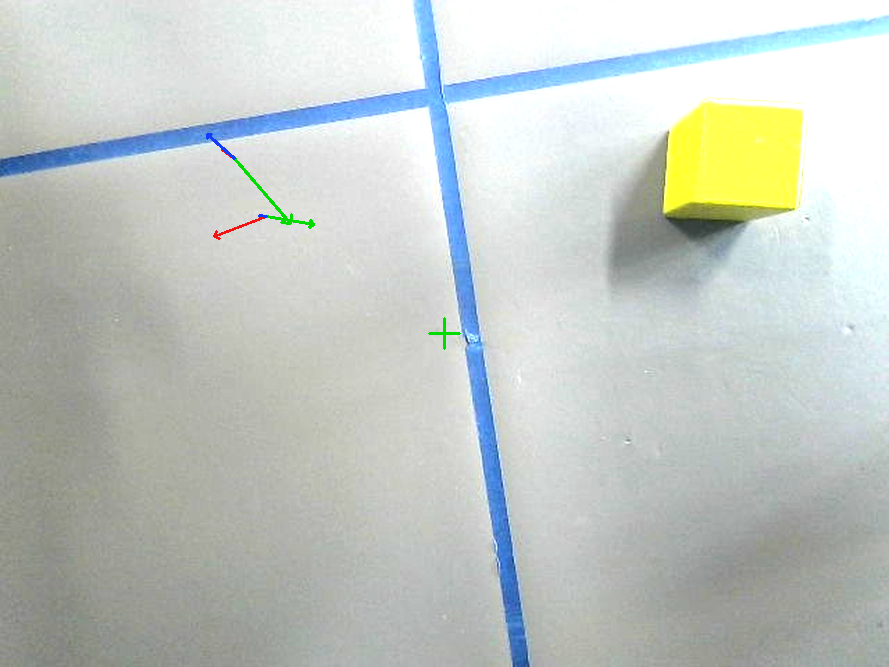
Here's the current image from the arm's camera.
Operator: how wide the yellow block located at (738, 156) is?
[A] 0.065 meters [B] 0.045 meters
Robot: [A] 0.065 meters
